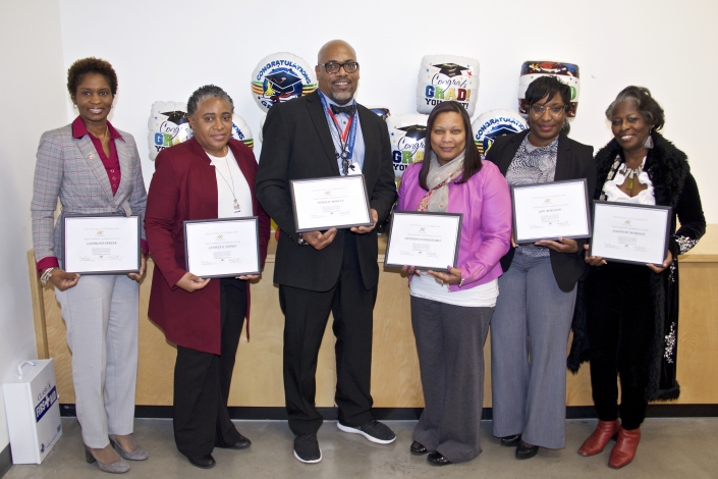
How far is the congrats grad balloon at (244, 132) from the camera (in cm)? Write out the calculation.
Edge pixels: (234, 112), (253, 148)
Actual span ≈ 21.8 cm
Span in pixels = √((253 - 234)² + (148 - 112)²) = 41 px
Focal length ≈ 580 px
Depth = focal length · actual span / span in pixels = 580 · 21.8 / 41 = 308.4 cm
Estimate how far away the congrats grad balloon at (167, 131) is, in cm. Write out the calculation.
Edge pixels: (154, 101), (154, 160)
Actual span ≈ 31.5 cm
Span in pixels = 160 - 101 = 59 px
Depth = focal length · actual span / span in pixels = 580 · 31.5 / 59 = 309.7 cm
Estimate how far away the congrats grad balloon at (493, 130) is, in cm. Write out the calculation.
Edge pixels: (478, 150), (524, 119)
Actual span ≈ 30.1 cm
Span in pixels = √((524 - 478)² + (150 - 119)²) = 55 px
Depth = focal length · actual span / span in pixels = 580 · 30.1 / 55 = 317.4 cm
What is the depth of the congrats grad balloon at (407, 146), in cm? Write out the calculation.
Edge pixels: (389, 116), (399, 178)
Actual span ≈ 33.5 cm
Span in pixels = √((399 - 389)² + (178 - 116)²) = 63 px
Depth = focal length · actual span / span in pixels = 580 · 33.5 / 63 = 308.4 cm
